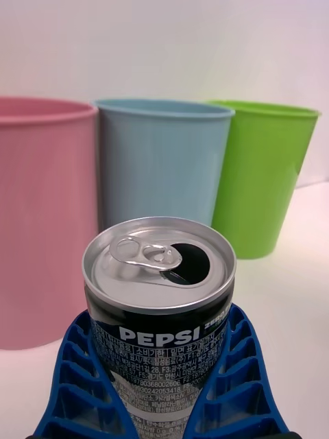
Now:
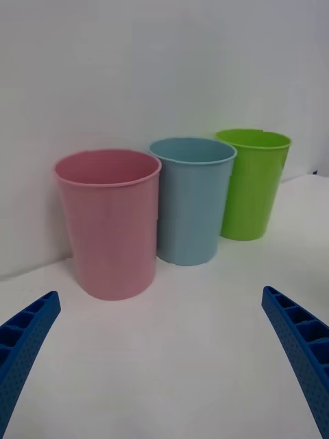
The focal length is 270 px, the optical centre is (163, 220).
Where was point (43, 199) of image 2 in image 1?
out of view
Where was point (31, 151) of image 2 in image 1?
out of view
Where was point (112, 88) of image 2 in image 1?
out of view
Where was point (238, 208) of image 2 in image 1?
[236, 209]
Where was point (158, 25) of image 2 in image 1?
out of view
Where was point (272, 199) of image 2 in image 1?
[287, 199]
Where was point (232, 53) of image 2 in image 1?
out of view
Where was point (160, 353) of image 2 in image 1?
out of view
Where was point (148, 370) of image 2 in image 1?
out of view
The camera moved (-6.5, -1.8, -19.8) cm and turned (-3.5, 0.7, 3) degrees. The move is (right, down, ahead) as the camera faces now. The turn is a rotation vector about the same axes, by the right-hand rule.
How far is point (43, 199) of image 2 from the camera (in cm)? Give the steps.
In image 1: out of view, so can't triangulate
Estimated depth ≈ 48.5 cm
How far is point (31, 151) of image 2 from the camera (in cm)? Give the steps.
In image 1: out of view, so can't triangulate
Estimated depth ≈ 43.8 cm
